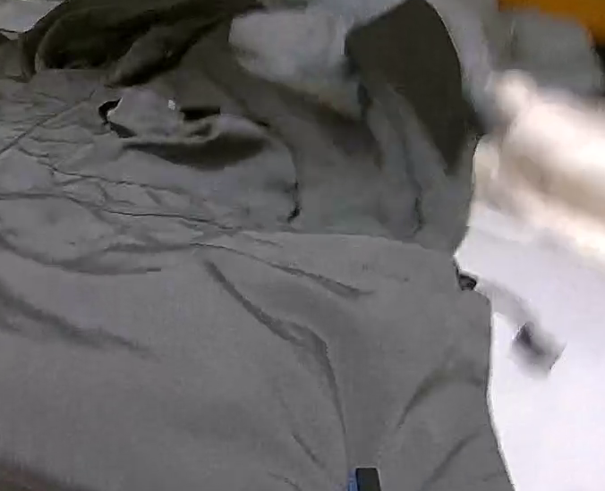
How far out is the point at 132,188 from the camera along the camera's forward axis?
0.29 m

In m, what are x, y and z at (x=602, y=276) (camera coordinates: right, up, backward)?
(0.218, -0.016, -0.359)

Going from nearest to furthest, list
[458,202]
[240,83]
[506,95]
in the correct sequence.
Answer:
[458,202], [506,95], [240,83]

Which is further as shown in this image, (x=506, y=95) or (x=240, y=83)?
(x=240, y=83)

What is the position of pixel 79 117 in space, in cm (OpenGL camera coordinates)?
(-16.3, 9.9, -37.6)

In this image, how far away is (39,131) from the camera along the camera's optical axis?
0.34 m

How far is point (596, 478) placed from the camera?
7.51 inches

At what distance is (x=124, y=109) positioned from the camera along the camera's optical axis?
0.39m

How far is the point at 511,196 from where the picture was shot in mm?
410

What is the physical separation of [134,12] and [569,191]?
45.7 centimetres

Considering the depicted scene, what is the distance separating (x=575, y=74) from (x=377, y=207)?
2.082 ft

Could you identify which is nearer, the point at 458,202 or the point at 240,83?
the point at 458,202

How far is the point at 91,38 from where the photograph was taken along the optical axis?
51.1cm

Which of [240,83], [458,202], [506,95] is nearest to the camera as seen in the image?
[458,202]

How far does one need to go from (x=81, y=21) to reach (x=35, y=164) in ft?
0.96

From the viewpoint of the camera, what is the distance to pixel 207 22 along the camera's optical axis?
55.4 centimetres

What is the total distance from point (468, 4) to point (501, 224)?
1.319 feet

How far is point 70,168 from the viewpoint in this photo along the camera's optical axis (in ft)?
0.99

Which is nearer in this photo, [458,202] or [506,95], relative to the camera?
[458,202]

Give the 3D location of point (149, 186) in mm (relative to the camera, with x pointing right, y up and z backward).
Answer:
(-86, 35, -303)

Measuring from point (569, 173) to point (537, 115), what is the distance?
48mm

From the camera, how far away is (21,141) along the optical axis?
32.2 cm

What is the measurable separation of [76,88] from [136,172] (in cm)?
17.4
